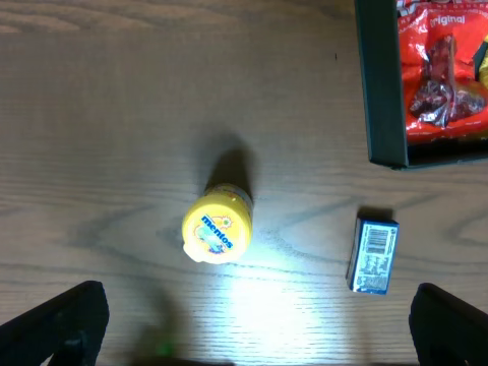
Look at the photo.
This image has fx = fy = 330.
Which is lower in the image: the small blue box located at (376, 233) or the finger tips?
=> the finger tips
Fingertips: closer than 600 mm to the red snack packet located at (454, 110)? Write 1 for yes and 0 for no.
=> 1
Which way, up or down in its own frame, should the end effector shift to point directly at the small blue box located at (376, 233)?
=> down
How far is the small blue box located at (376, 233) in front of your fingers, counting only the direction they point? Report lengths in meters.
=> 0.205 m
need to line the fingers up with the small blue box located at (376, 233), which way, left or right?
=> right
